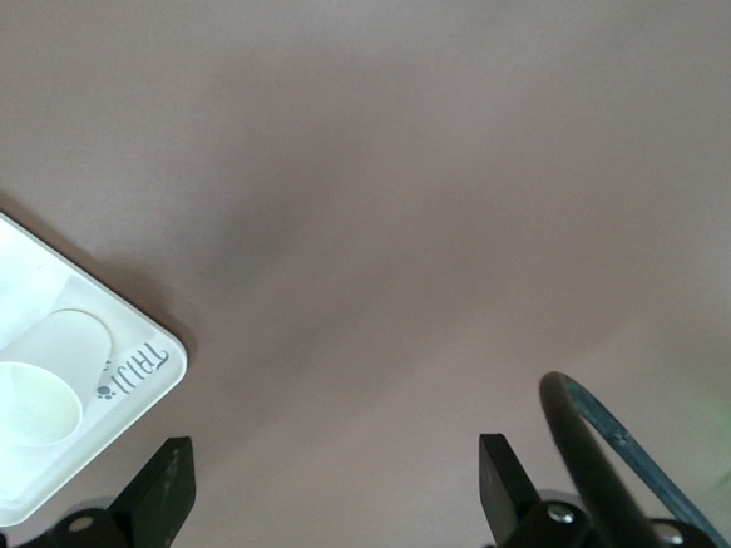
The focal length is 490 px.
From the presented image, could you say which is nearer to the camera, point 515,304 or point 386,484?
point 515,304

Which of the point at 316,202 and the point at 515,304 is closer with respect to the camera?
the point at 316,202

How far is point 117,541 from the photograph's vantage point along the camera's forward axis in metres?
0.099

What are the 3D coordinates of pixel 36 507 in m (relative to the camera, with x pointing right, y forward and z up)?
(-0.316, 0.468, -0.224)

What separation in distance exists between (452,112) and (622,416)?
0.359 meters

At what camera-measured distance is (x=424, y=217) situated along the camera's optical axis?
37.5 centimetres

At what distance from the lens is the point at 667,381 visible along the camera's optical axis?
47.0 centimetres

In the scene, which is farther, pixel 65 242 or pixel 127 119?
pixel 65 242

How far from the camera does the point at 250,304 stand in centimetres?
40.1

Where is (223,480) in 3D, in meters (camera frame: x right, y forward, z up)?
(-0.144, 0.495, -0.210)

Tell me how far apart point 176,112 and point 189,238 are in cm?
9.4

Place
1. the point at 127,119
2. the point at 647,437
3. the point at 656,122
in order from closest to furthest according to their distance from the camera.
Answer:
the point at 127,119 < the point at 656,122 < the point at 647,437

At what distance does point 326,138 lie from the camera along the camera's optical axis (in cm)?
34.2

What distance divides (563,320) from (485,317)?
71 mm

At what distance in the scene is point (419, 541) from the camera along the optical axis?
559 mm

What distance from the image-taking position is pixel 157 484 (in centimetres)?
12.5

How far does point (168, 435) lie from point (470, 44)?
426 mm

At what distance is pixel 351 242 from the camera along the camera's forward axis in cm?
38.1

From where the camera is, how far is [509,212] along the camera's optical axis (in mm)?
377

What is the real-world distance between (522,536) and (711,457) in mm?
571

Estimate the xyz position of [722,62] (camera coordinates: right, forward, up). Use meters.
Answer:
(0.251, 0.334, 0.149)

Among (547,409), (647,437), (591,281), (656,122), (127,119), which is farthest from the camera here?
(647,437)

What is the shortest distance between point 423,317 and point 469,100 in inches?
7.07
